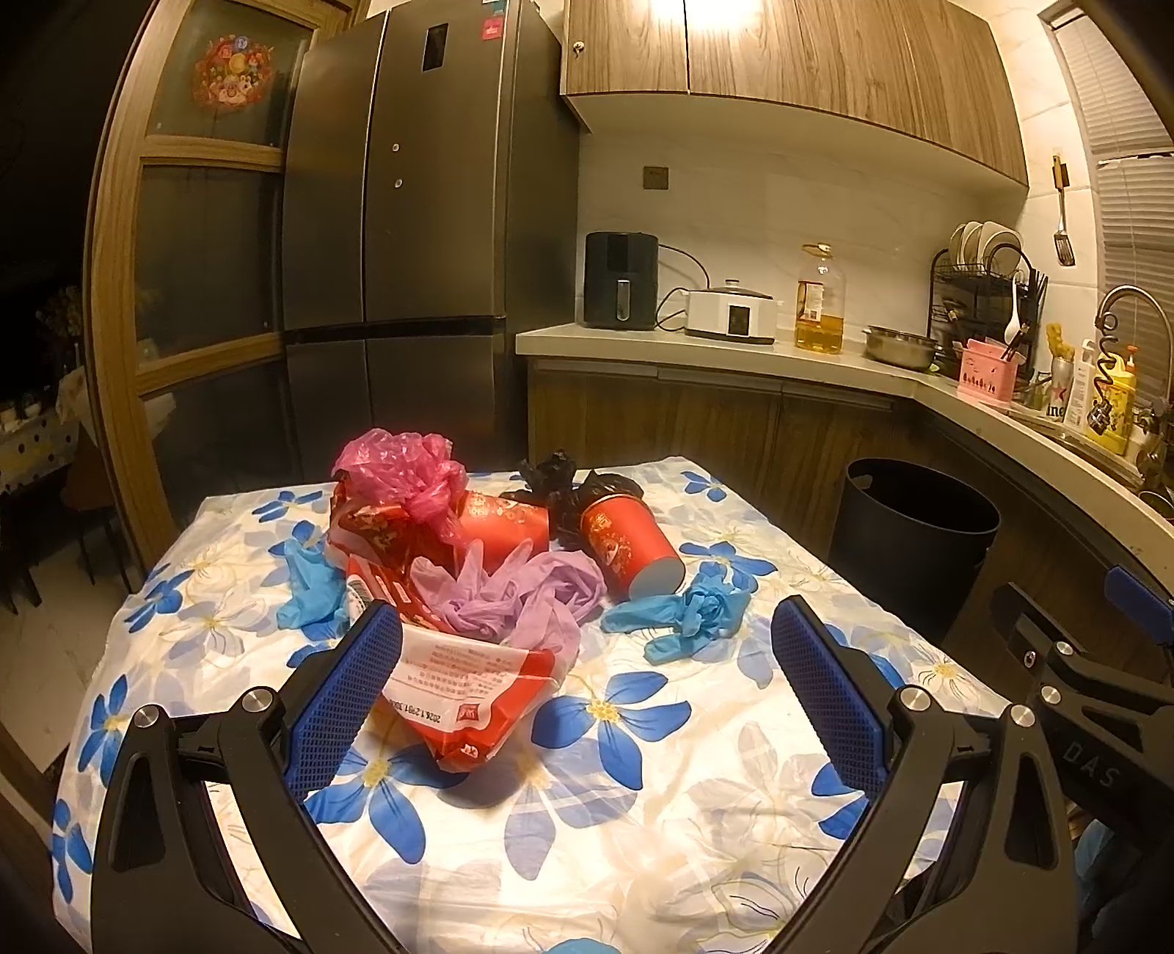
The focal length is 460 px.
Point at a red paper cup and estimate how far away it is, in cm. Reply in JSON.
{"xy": [637, 558], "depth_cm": 34.8}
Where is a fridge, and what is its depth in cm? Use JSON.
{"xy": [430, 207], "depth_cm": 84.4}
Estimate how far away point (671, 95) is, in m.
0.908
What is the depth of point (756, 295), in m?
1.136
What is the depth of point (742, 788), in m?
0.215
